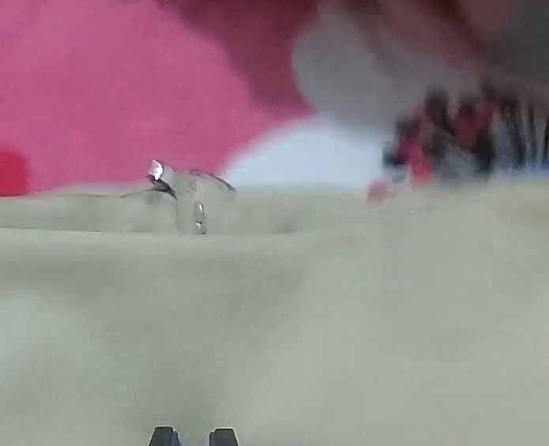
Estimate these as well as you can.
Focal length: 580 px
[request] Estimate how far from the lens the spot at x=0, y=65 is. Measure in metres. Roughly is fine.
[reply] 0.27 metres.
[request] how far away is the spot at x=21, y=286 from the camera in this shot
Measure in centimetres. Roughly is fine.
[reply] 14 centimetres.
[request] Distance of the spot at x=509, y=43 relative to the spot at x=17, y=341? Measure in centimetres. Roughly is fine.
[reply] 23 centimetres.
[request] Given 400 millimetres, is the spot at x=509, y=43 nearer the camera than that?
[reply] Yes.
